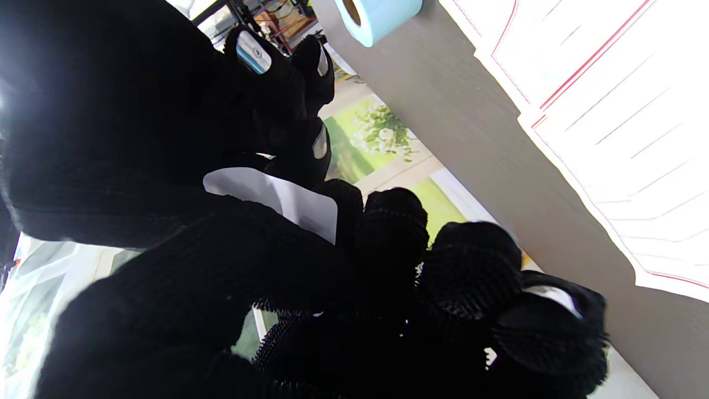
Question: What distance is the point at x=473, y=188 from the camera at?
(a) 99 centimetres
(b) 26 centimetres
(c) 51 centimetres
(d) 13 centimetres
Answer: c

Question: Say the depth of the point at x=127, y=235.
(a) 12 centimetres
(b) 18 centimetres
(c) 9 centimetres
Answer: c

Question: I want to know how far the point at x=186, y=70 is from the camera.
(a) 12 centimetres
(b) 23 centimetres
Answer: a

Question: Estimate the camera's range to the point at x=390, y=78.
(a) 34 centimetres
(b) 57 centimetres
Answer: b

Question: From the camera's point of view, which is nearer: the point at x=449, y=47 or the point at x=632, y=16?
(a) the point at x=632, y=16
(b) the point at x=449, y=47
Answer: a

